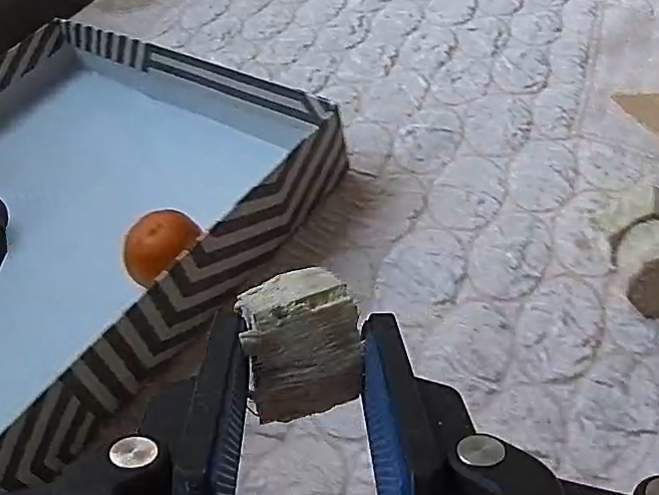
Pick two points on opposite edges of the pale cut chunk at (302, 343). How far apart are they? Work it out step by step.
Actual size ≈ 2.9 cm
Opposite edges: (290, 270), (314, 414)
Size in the image = √((314 − 290)² + (414 − 270)²) = 146 px
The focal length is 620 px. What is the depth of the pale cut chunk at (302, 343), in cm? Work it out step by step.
Distance = focal length × actual size / size in the image = 620 × 2.9 / 146 = 12.3 cm
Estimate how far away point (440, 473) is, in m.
0.07
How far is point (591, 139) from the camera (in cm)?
25.9
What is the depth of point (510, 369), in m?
0.19
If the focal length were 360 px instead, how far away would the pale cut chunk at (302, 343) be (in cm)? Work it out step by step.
Distance = focal length × actual size / size in the image = 360 × 2.9 / 146 = 7.2 cm
